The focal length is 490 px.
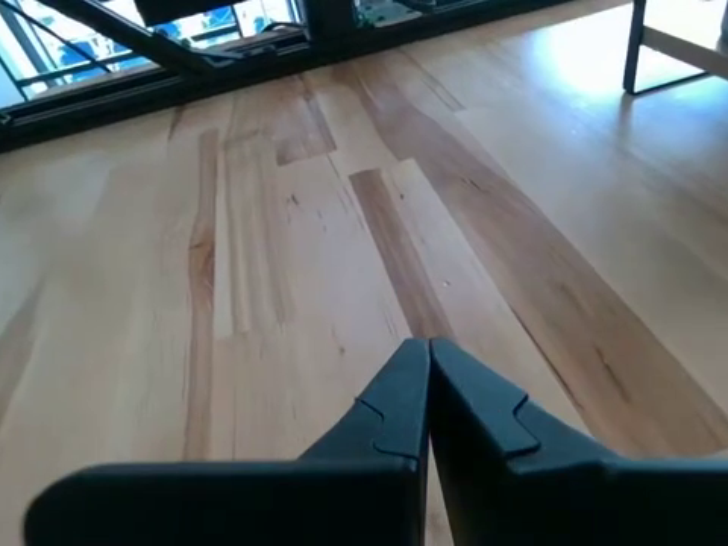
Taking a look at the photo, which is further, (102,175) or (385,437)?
(102,175)

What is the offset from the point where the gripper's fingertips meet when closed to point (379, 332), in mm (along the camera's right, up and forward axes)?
(-8, -7, 106)

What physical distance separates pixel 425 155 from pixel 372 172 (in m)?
0.037

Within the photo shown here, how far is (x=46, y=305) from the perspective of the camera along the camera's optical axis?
0.278 meters

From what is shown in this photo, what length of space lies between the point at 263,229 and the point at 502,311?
0.150 m

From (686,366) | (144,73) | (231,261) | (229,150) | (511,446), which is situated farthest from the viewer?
(144,73)

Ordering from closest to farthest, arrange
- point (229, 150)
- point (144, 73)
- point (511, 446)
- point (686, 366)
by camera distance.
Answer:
1. point (511, 446)
2. point (686, 366)
3. point (229, 150)
4. point (144, 73)

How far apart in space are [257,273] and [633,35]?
280mm

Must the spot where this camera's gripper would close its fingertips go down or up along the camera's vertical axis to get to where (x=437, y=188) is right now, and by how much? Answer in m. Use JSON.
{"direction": "up", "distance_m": 0.068}

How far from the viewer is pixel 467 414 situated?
7.1cm

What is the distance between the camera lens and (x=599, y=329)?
0.633 ft

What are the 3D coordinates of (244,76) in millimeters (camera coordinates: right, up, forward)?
(-114, 189, 479)

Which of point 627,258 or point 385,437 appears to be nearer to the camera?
point 385,437

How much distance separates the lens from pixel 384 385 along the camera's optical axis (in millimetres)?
79

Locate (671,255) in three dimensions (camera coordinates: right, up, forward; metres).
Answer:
(0.138, 0.008, 0.215)

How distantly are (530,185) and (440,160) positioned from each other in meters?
0.064

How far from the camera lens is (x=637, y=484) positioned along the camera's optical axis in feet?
0.111

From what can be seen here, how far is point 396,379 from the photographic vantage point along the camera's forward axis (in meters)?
0.082

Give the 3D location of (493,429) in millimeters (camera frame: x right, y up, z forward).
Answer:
(17, -21, 65)

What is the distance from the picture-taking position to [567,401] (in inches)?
6.81

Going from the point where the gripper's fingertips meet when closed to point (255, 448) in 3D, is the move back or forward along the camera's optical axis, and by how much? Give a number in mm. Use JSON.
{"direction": "forward", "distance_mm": 76}

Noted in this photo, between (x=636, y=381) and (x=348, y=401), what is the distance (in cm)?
10.7

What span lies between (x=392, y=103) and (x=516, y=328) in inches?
9.84

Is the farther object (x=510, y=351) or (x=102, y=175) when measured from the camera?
(x=102, y=175)

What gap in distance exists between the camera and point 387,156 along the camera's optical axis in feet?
1.078

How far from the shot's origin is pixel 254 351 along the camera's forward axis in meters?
0.222

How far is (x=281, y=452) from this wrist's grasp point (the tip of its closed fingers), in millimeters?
98
